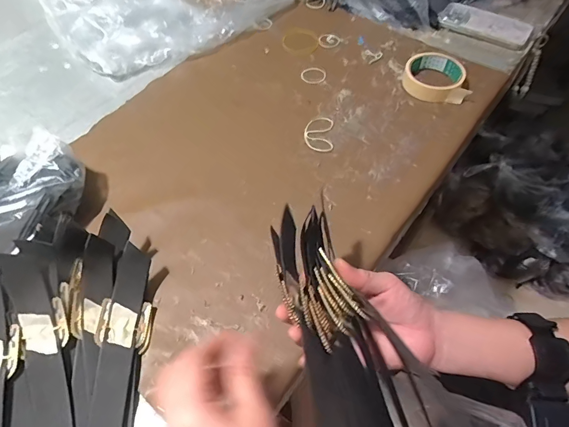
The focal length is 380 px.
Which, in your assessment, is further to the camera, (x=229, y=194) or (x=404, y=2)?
(x=404, y=2)

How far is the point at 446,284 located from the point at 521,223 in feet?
2.662

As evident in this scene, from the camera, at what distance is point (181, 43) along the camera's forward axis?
2.219ft

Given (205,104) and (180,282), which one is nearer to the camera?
(180,282)

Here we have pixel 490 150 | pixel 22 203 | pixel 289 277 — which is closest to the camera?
pixel 289 277

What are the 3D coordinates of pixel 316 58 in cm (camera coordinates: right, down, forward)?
(5.6, -27.3, 66.2)

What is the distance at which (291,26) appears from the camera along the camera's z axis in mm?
724

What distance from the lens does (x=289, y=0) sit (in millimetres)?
758

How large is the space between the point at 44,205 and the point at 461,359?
1.544 feet

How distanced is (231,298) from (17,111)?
0.484m

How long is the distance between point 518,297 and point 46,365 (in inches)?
49.31

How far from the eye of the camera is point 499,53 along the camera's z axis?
0.653 meters

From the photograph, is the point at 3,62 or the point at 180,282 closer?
the point at 180,282

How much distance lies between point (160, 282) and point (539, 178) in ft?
3.721

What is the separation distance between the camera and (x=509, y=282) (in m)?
1.161

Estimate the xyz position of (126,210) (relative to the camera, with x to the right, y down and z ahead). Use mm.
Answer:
(-204, -4, 483)

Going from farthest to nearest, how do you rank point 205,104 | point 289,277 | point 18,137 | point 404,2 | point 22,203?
point 404,2 > point 205,104 > point 18,137 > point 22,203 > point 289,277

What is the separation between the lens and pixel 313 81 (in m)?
0.627

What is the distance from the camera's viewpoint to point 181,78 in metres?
0.640

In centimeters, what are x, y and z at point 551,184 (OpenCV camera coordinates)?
(78.0, -8.5, 109.4)

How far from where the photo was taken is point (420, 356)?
0.339 m

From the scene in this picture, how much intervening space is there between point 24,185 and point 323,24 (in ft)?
1.957

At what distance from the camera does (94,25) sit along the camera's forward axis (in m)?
0.636
